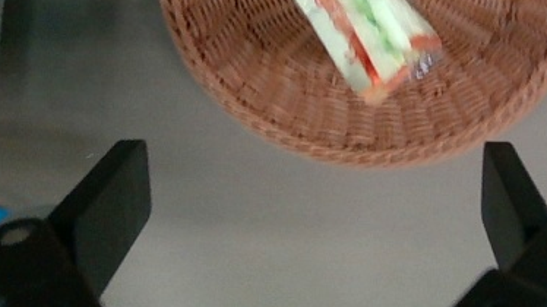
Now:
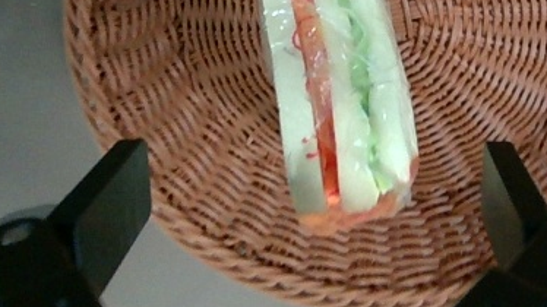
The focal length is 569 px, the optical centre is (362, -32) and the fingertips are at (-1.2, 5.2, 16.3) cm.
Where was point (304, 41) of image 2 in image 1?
[323, 0]
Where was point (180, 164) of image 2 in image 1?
[296, 115]
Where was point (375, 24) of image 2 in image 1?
out of view
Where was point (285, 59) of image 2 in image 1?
[315, 15]
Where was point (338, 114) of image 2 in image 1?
[358, 31]
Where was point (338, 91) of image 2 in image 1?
[353, 18]
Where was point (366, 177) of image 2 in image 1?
[387, 57]
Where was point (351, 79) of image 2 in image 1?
[357, 7]
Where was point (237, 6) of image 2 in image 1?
[282, 0]
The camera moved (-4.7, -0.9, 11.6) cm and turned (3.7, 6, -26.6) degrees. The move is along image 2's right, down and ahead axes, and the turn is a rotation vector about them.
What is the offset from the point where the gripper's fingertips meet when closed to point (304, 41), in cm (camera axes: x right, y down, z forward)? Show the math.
Match in image 1: (323, 0)
Lens distortion: small
Corrected for the turn = (323, 0) rotated by (-3.7, -6, 26.6) degrees = (245, 1)
Parallax in x = 245 - 304 = -59 px
Pixels from centre = 245 - 362 = -117 px
Depth = (focal length * move right - pixels from centre * move ahead) / parallax = (569 * (-4.7) - (-117) * 11.6) / (-59) = (-2674.3 - (-1357.2)) / (-59) = -1317.1 / (-59) = 22.3 cm
Right of the camera = (x - centre x) * depth / focal length = (304 - 362) * 22.3 / 569 = -2.3 cm
Down from the camera = (y - centre y) * depth / focal length = (41 - (-32)) * 22.3 / 569 = 2.9 cm
From the fingertips = (right, down, depth) - fingertips = (-2.3, 2.9, 22.3) - (-1.2, 5.2, 16.3) = (-1.1, -2.3, 6.0) cm
Would closing now pinch that exact spot? no
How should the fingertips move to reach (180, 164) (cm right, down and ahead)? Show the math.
Match in image 1: (296, 115)
Lens distortion: small
Corrected for the turn = (296, 115) rotated by (-3.7, -6, 26.6) degrees = (165, 96)
Parallax in y = 96 - 164 = -68 px
Pixels from centre = 96 - (-32) = 128 px
Depth = (focal length * move down - pixels from centre * move ahead) / parallax = (569 * (-0.9) - 128 * 11.6) / (-68) = (-512.1 - 1484.8) / (-68) = -1996.9 / (-68) = 29.4 cm
Right of the camera = (x - centre x) * depth / focal length = (180 - 362) * 29.4 / 569 = -9.4 cm
Down from the camera = (y - centre y) * depth / focal length = (164 - (-32)) * 29.4 / 569 = 10.1 cm
From the fingertips = (right, down, depth) - fingertips = (-9.4, 10.1, 29.4) - (-1.2, 5.2, 16.3) = (-8.2, 4.9, 13.1) cm
Would closing now pinch that exact spot? no
